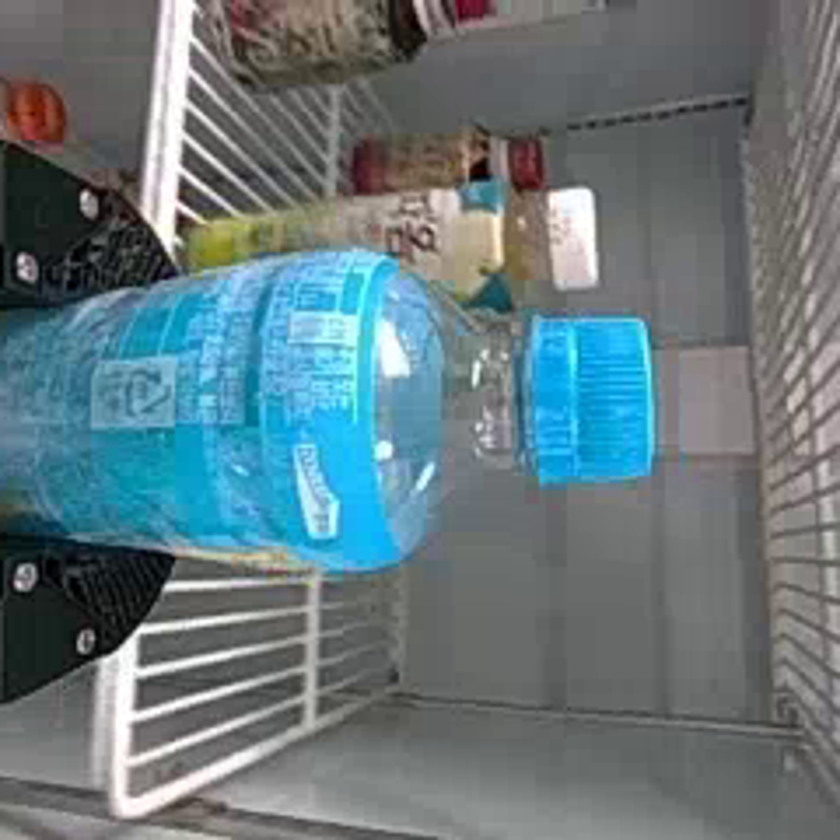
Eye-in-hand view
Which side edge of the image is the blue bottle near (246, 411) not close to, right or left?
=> right
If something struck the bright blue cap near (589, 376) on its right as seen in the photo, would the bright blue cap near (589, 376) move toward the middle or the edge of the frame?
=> the middle
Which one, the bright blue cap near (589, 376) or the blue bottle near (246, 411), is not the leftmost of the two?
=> the bright blue cap
